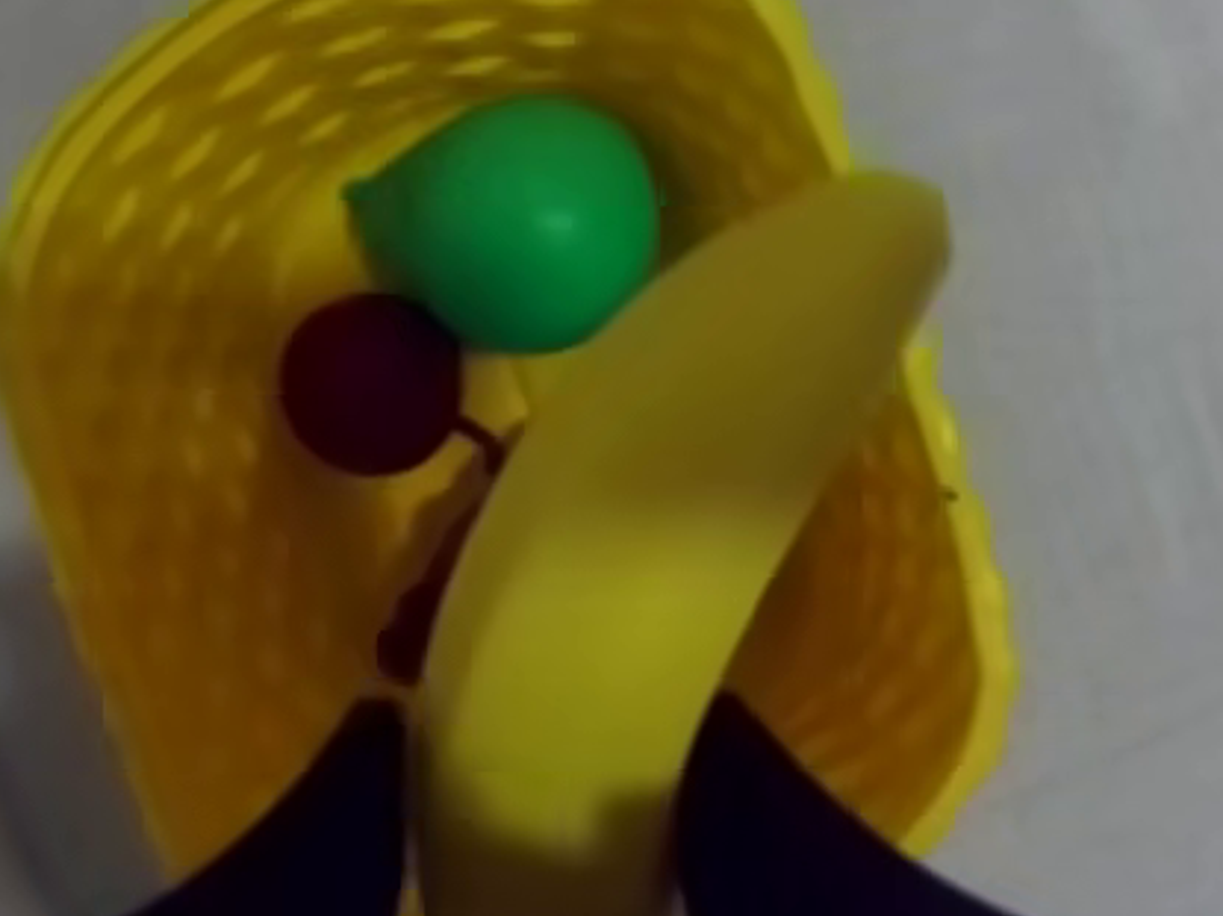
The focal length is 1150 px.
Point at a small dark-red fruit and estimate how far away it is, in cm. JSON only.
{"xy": [366, 378], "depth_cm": 30.0}
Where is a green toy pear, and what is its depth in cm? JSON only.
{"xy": [517, 222], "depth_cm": 27.5}
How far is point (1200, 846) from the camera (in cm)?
30.4
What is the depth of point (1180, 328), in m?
0.299
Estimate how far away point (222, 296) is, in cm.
30.3
